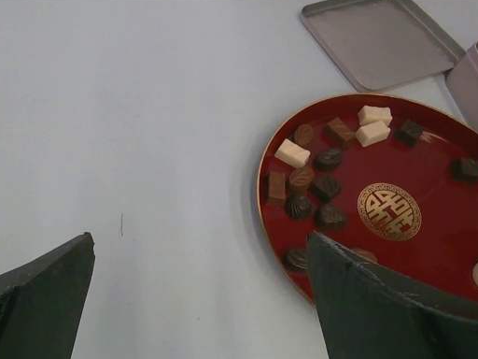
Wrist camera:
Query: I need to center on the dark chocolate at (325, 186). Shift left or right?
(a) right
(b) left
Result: a
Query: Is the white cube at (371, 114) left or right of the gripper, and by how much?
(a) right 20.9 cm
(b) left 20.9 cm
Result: a
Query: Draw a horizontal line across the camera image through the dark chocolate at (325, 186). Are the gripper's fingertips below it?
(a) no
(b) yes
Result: b
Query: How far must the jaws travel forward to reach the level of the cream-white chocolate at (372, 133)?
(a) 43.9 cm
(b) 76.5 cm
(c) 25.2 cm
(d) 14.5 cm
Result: c
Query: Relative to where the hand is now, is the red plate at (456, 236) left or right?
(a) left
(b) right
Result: b
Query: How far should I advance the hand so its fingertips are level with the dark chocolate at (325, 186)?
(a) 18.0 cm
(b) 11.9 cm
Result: a
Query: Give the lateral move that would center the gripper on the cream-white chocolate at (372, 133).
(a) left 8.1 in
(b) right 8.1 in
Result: b
